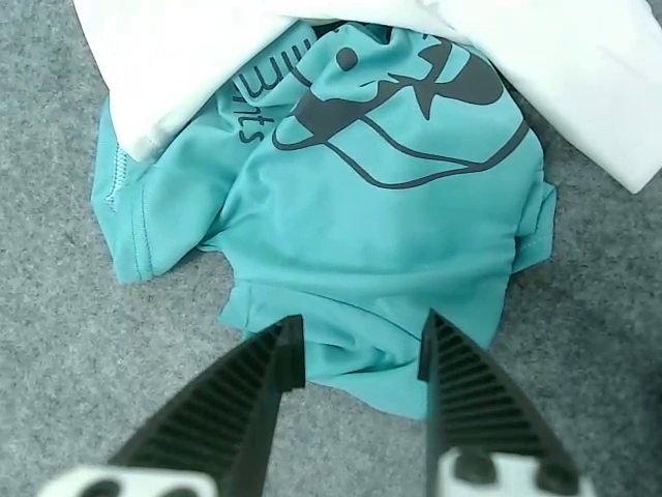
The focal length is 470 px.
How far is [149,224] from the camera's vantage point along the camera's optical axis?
226 mm

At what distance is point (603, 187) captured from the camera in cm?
24.3

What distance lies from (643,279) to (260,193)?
0.655 feet

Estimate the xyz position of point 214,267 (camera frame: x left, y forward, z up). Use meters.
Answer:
(0.063, 0.256, -0.010)

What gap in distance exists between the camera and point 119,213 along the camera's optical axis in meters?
0.233

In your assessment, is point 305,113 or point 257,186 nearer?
point 305,113

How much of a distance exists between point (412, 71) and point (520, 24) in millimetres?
57

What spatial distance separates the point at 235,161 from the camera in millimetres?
225

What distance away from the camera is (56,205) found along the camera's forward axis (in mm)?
265

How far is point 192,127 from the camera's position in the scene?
0.220 meters

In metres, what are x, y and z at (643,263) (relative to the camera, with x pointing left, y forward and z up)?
(-0.161, 0.239, -0.007)

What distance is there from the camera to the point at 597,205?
0.243 meters

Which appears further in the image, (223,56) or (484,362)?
(223,56)

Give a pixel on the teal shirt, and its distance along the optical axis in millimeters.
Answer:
(384, 207), 211 millimeters

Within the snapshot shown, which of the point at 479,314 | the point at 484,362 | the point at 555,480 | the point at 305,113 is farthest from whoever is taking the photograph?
the point at 479,314

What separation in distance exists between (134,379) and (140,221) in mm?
91

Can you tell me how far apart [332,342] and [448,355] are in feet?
0.433

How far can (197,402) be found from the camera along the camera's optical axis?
0.096 metres
